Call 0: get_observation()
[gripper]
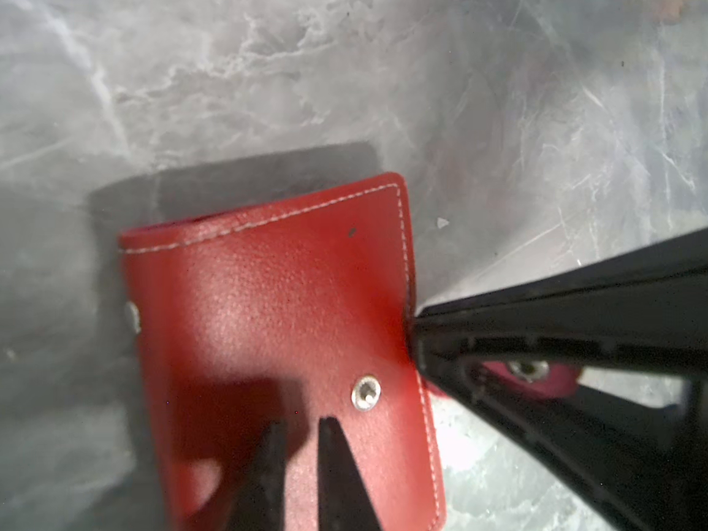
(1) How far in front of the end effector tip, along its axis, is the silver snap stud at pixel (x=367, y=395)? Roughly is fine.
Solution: approximately 16mm
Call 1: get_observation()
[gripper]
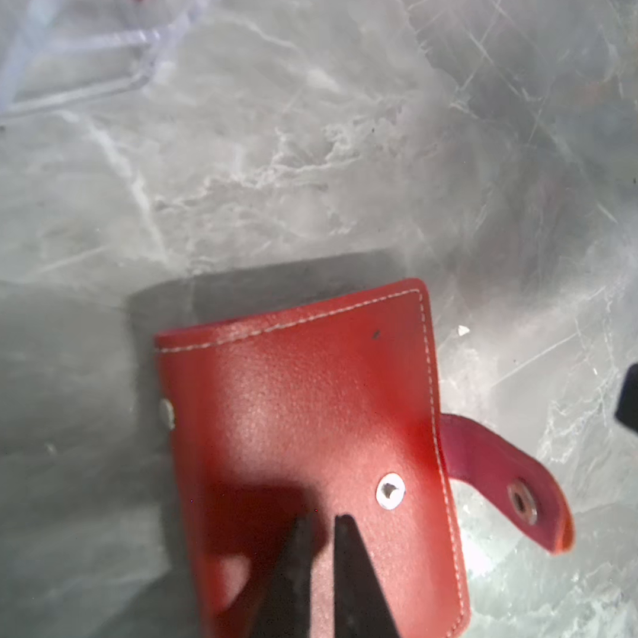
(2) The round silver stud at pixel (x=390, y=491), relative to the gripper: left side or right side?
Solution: right
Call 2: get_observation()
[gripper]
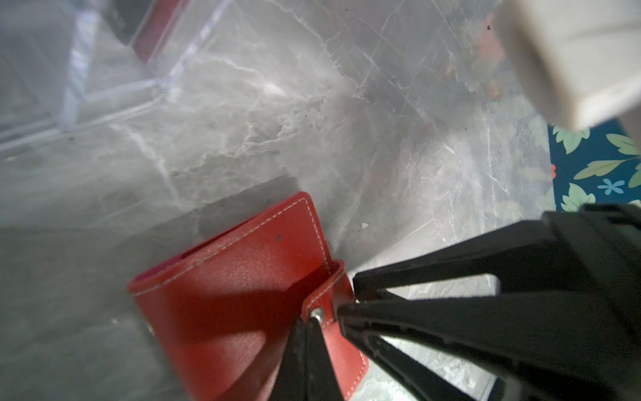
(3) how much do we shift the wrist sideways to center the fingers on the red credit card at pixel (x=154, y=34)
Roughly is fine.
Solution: left: 61mm
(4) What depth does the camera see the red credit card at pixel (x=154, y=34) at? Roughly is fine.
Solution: approximately 89mm
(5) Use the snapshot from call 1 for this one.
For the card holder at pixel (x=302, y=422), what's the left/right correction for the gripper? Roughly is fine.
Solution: left: 5mm
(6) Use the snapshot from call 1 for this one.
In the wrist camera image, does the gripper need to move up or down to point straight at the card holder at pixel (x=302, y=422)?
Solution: up
